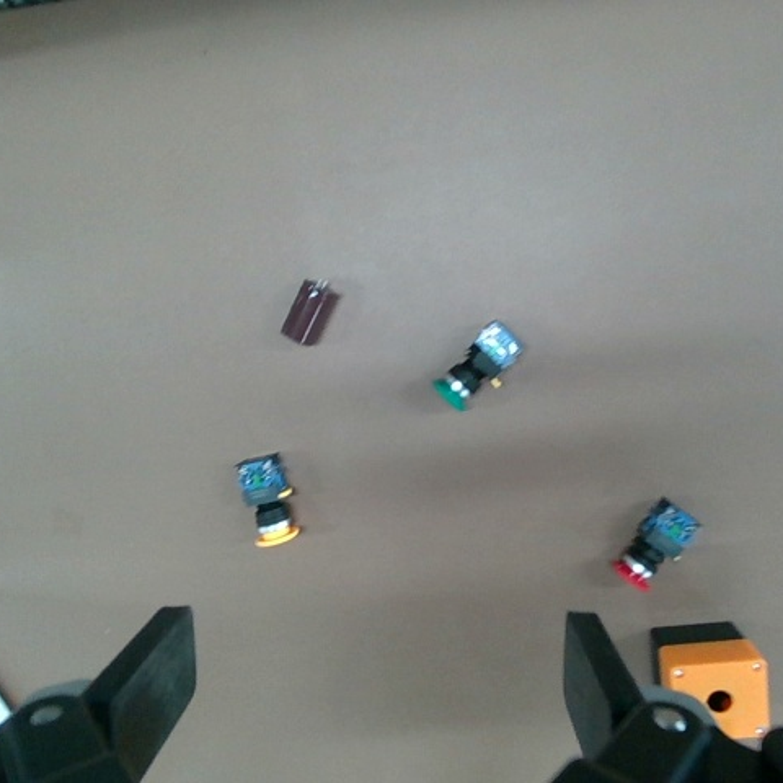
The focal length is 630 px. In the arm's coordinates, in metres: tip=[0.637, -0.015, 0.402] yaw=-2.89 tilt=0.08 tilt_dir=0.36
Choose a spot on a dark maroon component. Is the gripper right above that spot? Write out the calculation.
Dark maroon component: pixel (315, 300)
Going straight down, the gripper lands at: (446, 404)
Offset right in the picture ≈ -0.108 m
Offset up in the picture ≈ 0.092 m
Picture right, in the arm's axes = (cos(yaw), sin(yaw)) = (cos(-2.89), sin(-2.89)) = (-0.969, -0.249)
Picture up, in the arm's axes = (-sin(yaw), cos(yaw)) = (0.249, -0.969)
Move = offset right × picture right + offset up × picture up = -0.108 × (-0.969, -0.249) + 0.092 × (0.249, -0.969) = (0.128, -0.062) m
Goal = tip + move = (0.637, -0.015) + (0.128, -0.062) = (0.765, -0.077) m
Distance to move = √(0.128² + (-0.062)²) = 0.142 m
Lined up (within 0.02 m)? 0.142 ≥ 0.02, so no
